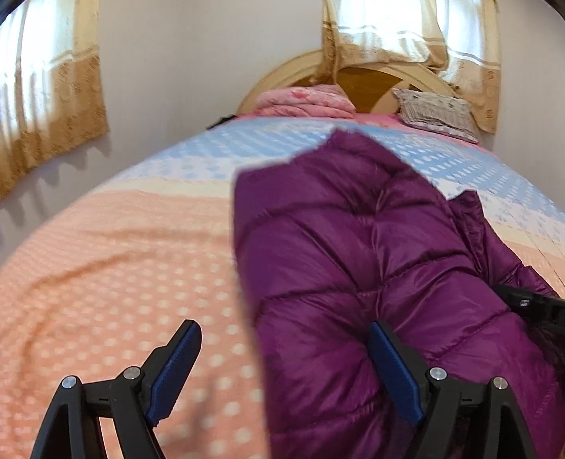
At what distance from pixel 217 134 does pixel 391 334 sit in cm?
97.3

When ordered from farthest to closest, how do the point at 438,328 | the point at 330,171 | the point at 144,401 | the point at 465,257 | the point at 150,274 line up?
the point at 150,274, the point at 330,171, the point at 465,257, the point at 438,328, the point at 144,401

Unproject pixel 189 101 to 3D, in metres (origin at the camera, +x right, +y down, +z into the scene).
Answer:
(-0.832, -1.182, 1.897)

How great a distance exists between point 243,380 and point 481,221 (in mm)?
231

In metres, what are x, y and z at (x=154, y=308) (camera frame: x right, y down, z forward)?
(-0.117, 0.069, 0.192)

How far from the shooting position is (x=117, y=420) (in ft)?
0.127

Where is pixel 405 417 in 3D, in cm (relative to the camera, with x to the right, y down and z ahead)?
(4.0, 5.9, 5.4)

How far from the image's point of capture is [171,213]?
13.65 inches

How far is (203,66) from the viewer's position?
171.5 centimetres

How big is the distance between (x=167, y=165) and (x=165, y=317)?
50.5cm

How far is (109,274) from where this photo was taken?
230 mm

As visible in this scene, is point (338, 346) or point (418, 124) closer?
point (338, 346)

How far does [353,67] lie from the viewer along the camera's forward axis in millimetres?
1415

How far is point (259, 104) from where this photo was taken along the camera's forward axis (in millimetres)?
1307

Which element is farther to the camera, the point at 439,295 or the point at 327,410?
the point at 439,295

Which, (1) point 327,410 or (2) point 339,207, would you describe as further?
(2) point 339,207

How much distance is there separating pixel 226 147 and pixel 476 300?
70.1 centimetres

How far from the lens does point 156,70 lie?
1.401 m

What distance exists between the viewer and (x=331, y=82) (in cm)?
151.4

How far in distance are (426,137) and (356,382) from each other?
1241mm

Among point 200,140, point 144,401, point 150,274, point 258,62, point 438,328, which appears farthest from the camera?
point 258,62

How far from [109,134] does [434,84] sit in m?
2.216

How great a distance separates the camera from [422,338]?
0.094 meters
